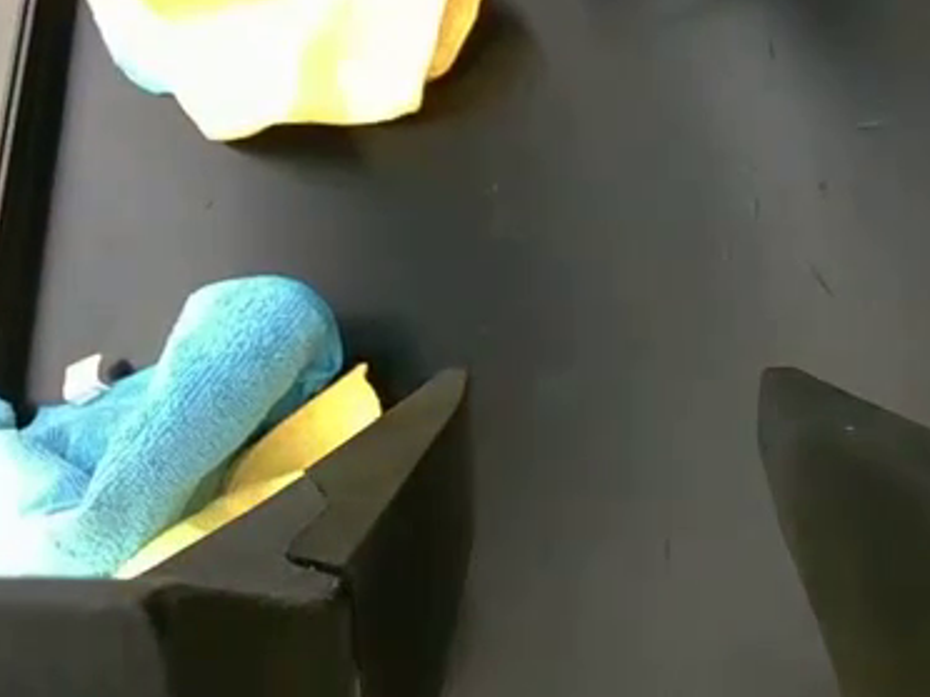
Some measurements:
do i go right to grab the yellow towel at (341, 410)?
no

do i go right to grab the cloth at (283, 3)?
no

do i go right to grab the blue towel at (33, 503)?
no

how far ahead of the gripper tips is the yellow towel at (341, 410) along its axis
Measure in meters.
approx. 0.167 meters

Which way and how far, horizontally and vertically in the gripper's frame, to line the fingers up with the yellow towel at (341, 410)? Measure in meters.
0.085 meters to the left, 0.092 meters down

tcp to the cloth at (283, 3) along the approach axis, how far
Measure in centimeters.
approx. 25.8 centimeters

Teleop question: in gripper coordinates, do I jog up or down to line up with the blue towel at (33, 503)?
down

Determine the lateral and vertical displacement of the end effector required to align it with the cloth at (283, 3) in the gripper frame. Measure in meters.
0.120 meters to the left, 0.048 meters up

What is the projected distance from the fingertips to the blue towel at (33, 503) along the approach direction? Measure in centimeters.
approx. 12.6 centimeters

